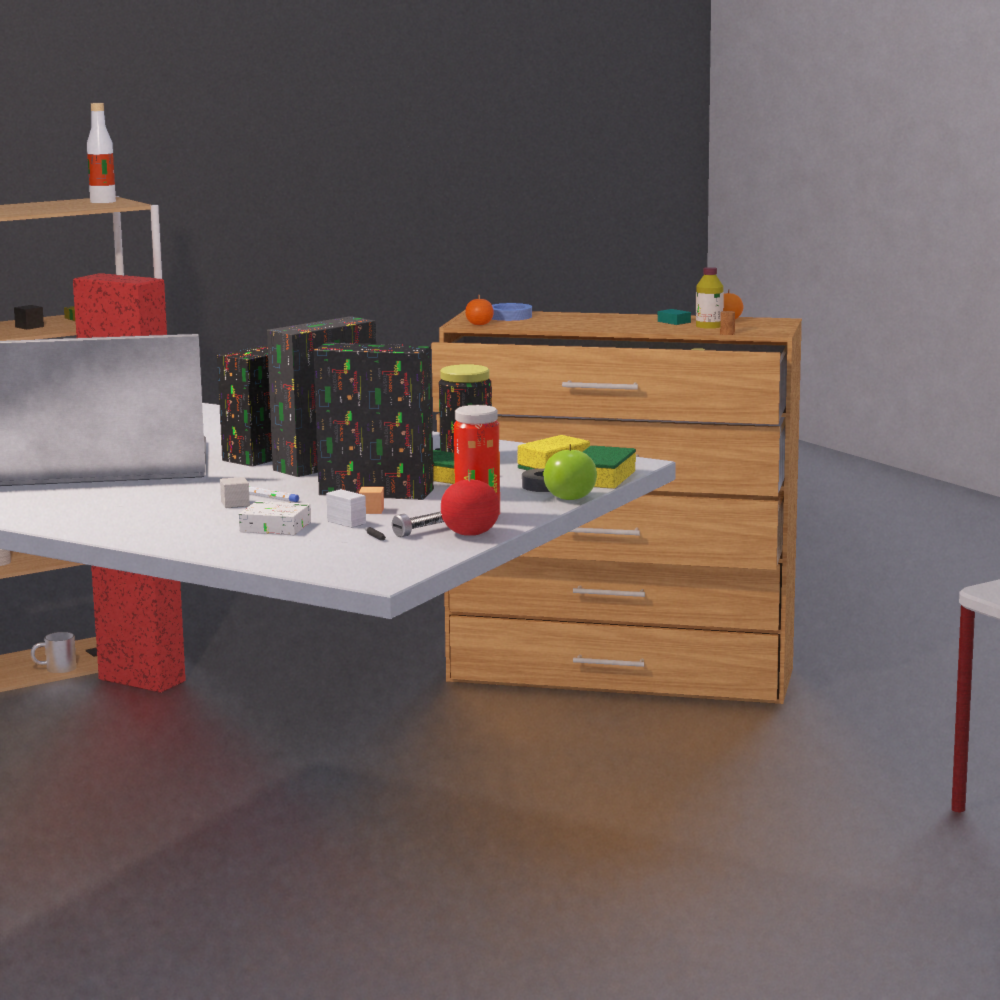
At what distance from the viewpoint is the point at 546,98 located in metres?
7.13

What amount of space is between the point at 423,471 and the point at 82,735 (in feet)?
6.41

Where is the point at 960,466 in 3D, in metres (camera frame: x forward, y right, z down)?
(6.683, 1.482, -0.108)

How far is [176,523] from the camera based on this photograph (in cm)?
286.6

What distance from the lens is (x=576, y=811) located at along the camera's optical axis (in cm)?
419.9

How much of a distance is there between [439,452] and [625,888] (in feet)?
3.68

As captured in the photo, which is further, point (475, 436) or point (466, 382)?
point (466, 382)

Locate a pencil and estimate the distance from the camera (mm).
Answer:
(274, 494), 2985 mm

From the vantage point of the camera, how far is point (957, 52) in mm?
6428

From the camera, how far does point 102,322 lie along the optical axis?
186.25 inches

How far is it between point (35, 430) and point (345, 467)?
469 millimetres

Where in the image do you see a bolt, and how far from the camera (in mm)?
[408,524], 2773 mm

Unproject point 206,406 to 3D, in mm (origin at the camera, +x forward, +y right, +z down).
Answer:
(3607, -510, -162)

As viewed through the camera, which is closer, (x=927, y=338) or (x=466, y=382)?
(x=466, y=382)

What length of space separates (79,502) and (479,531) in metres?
0.62

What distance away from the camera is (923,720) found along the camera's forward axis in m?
4.67

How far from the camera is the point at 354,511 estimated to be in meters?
2.83

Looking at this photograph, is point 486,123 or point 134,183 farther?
point 486,123

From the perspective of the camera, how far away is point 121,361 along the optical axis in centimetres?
302.9
